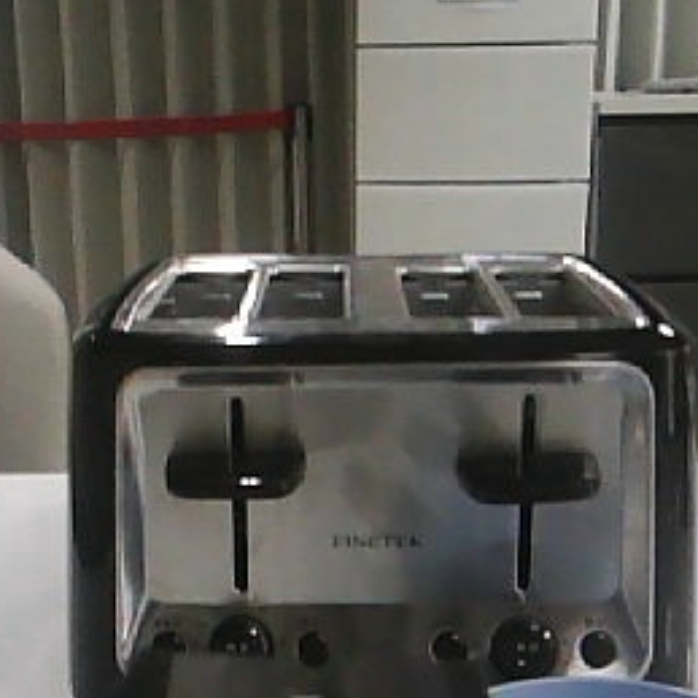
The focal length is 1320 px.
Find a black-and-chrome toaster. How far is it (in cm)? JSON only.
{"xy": [340, 456], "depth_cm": 52.4}
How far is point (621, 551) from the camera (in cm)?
53.1
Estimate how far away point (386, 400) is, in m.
0.518
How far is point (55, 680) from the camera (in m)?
0.624
